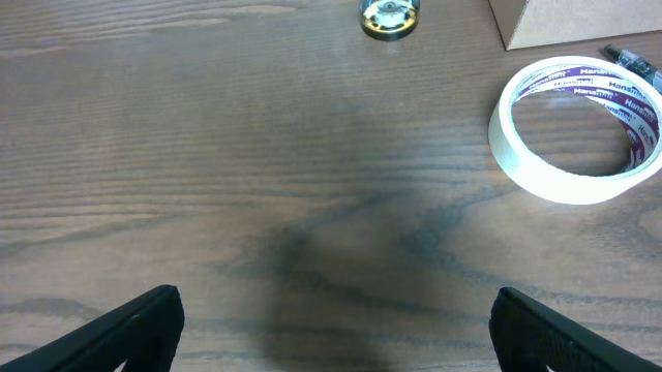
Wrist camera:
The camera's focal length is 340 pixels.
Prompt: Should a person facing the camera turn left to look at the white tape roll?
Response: Yes.

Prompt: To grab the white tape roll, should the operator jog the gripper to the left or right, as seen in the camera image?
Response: Right.

